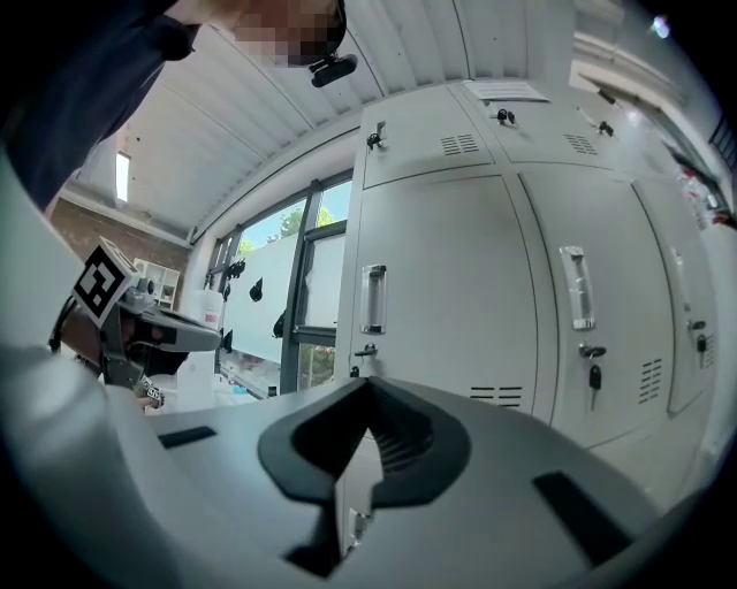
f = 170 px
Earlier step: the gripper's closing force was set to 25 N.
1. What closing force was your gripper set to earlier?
It was set to 25 N.
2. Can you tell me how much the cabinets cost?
No, I can't tell their price.
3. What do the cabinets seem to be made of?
They seem to be made of painted metal.
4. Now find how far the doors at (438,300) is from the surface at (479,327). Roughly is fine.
6 centimetres.
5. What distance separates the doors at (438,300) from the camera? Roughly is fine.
22 centimetres.
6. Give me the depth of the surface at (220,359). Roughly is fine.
187 centimetres.
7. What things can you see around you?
I can see cabinets with keys in their locks, windows, a person, a device with a black-and-white marker, and gripper jaws.
